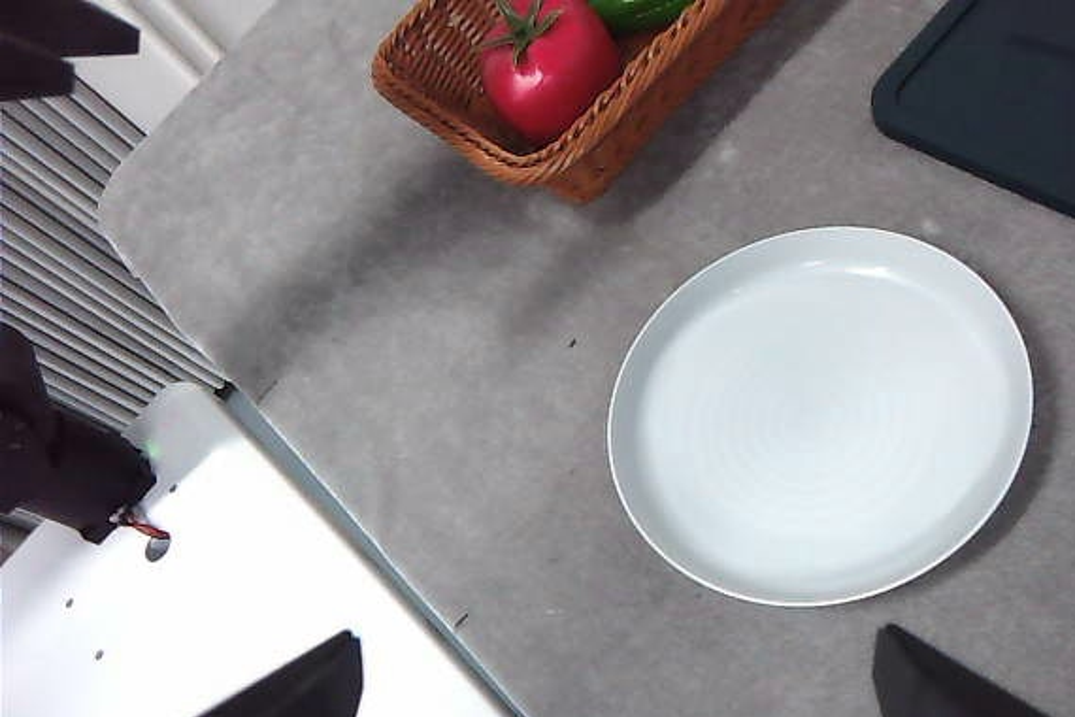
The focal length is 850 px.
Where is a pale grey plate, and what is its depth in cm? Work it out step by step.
Location: (825, 414)
Opposite edges: (612, 469), (1029, 365)
Size in the image = √((1029 − 612)² + (469 − 365)²) = 430 px
Real size ≈ 18.5 cm
Distance = focal length × real size / size in the image = 850 × 18.5 / 430 = 36.6 cm
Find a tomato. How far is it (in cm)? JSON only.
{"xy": [549, 68], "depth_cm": 45.2}
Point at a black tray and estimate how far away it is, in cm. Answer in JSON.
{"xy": [1057, 95], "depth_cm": 40.6}
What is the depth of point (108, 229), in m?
0.687
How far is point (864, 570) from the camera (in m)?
0.353
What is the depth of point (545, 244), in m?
0.500
